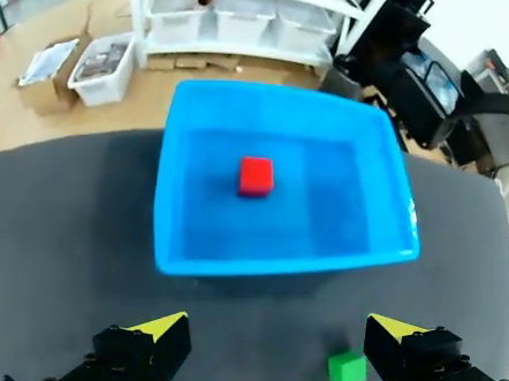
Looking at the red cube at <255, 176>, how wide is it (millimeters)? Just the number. 32
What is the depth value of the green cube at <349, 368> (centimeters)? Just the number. 20.5
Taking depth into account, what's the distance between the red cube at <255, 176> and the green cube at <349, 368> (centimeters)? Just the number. 20.9
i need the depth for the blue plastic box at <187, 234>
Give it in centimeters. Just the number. 21.8
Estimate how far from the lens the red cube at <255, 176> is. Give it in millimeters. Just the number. 217
